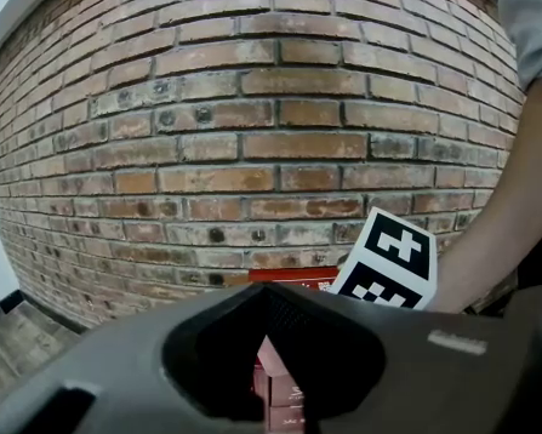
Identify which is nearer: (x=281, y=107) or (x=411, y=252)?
(x=411, y=252)

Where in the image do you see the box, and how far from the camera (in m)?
(289, 277), 0.355 m

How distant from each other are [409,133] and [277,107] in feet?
0.907

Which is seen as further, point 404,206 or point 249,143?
point 404,206

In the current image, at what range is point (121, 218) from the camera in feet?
1.175

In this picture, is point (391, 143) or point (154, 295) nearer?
point (391, 143)

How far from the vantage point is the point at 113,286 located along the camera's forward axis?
438 millimetres

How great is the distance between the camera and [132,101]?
0.268 metres

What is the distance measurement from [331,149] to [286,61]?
183 mm

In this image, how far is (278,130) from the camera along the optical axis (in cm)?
30.4

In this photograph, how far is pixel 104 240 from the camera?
380mm

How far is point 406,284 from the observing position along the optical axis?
0.105 meters

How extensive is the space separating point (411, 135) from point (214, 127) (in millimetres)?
397

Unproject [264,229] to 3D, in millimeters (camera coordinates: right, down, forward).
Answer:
(-12, 26, 369)

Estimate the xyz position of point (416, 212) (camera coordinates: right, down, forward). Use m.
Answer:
(0.335, -0.002, 0.364)

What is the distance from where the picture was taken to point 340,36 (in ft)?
0.780

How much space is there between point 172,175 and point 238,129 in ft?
0.521

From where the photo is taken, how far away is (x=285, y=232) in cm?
37.1
